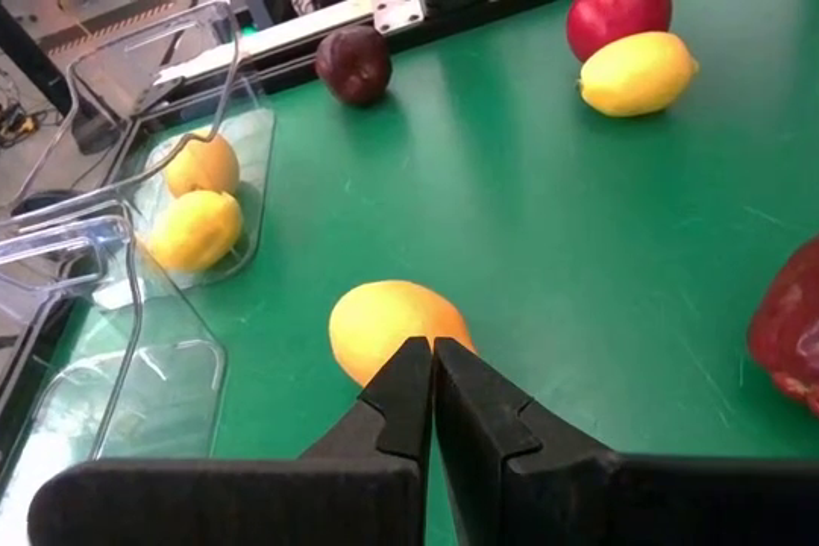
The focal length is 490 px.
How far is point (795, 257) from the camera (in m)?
0.20
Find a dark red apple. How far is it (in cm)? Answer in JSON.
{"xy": [590, 31], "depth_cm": 33.9}
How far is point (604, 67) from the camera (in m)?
0.32
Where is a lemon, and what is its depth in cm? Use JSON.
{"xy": [637, 73], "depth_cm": 30.9}
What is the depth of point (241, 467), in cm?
3.5
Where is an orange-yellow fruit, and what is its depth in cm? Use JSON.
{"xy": [389, 311], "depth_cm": 23.2}
